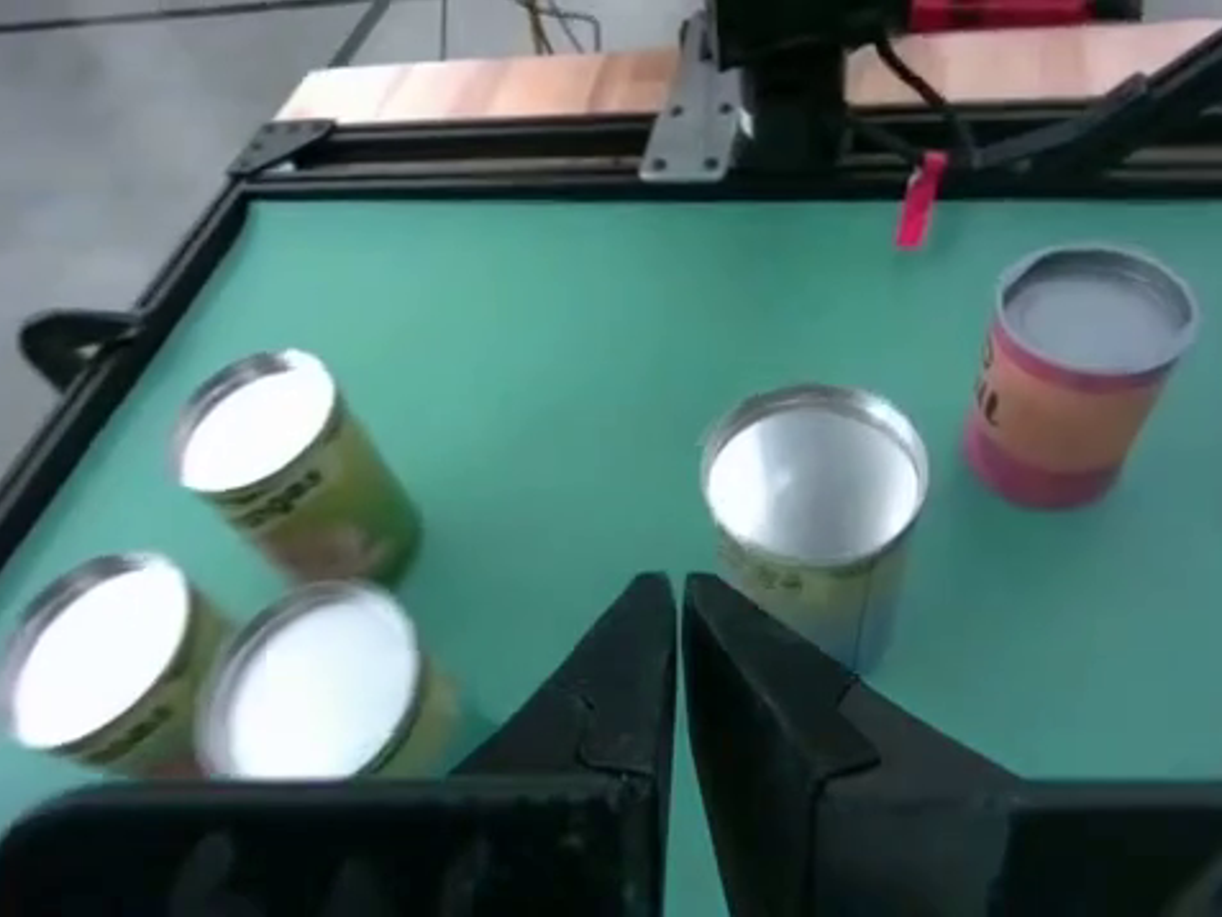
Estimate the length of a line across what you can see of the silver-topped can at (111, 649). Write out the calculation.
Actual span ≈ 6.8 cm
Edges: (90, 765), (129, 554)
Span in pixels = √((129 − 90)² + (765 − 554)²) = 215 px
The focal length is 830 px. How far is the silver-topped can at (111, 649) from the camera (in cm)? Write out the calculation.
Depth = focal length × actual span / span in pixels = 830 × 6.8 / 215 = 26.3 cm
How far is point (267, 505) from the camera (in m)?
0.299
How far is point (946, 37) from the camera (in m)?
0.527
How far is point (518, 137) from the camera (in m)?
0.531
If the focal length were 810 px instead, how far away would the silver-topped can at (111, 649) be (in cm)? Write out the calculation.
Depth = focal length × actual span / span in pixels = 810 × 6.8 / 215 = 25.6 cm
